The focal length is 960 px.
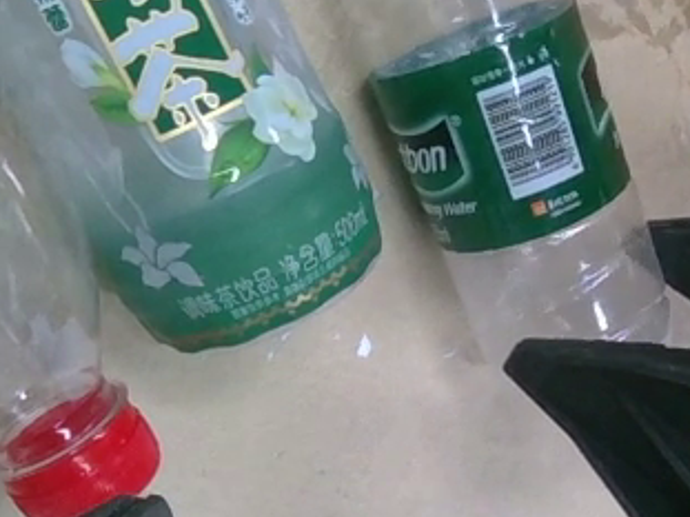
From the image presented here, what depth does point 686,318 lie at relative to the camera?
37.4 centimetres

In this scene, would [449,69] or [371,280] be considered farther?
[371,280]

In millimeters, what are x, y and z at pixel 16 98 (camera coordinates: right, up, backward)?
(-63, 31, -202)

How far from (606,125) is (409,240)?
0.243 ft

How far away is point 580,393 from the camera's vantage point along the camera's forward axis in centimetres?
25.1

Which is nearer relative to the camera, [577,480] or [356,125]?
[356,125]

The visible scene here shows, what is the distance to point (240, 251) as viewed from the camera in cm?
20.9

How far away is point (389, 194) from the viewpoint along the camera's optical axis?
12.06 inches

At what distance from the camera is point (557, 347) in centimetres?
25.3

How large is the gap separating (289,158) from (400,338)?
11.5 cm

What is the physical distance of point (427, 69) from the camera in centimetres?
26.8

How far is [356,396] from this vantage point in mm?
302

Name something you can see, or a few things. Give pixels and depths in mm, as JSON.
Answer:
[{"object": "red-capped bottle", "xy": [67, 460], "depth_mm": 208}, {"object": "green tea bottle", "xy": [200, 78], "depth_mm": 202}]

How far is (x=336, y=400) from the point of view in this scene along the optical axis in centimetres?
29.8

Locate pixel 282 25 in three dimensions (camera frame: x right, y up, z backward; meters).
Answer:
(-0.013, 0.051, -0.222)

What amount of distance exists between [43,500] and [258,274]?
6.5 centimetres

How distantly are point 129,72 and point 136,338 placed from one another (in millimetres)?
86

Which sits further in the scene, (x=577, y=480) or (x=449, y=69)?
(x=577, y=480)
